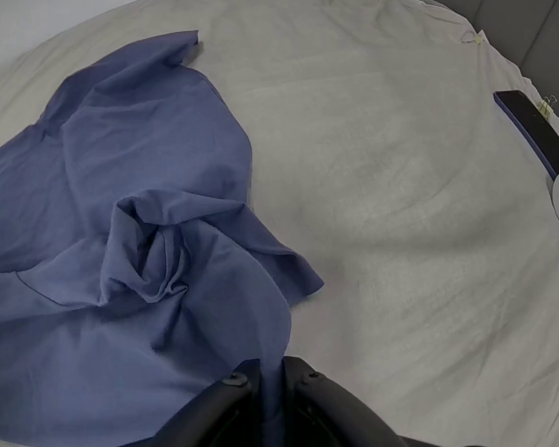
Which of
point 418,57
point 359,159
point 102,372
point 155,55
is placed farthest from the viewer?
point 418,57

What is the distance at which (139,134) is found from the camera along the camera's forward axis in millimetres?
210

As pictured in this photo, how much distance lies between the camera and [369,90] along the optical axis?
0.260 metres

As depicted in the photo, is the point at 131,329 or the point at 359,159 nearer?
the point at 131,329

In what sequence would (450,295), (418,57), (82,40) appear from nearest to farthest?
(450,295) → (418,57) → (82,40)

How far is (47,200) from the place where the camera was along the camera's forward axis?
7.51 inches

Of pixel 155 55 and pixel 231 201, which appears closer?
pixel 231 201

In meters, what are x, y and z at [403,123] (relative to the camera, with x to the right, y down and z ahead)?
(0.121, -0.099, 0.237)

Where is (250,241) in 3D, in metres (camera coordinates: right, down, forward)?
(-0.018, 0.011, 0.164)

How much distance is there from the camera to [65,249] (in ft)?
0.550

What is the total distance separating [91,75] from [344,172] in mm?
291

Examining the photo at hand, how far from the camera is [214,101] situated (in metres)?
0.230

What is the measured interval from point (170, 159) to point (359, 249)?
15.2cm

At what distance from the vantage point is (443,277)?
0.168 meters

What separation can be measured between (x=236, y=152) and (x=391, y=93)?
18.7cm

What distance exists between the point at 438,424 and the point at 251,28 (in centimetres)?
49.9

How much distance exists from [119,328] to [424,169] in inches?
10.26

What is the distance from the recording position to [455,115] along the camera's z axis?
0.819 feet

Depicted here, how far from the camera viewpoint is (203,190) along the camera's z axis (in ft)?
0.574

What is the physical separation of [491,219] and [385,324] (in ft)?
0.462

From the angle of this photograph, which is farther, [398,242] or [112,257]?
[398,242]

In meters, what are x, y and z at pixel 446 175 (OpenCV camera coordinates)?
(0.147, -0.044, 0.210)

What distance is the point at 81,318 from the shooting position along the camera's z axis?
0.145 meters
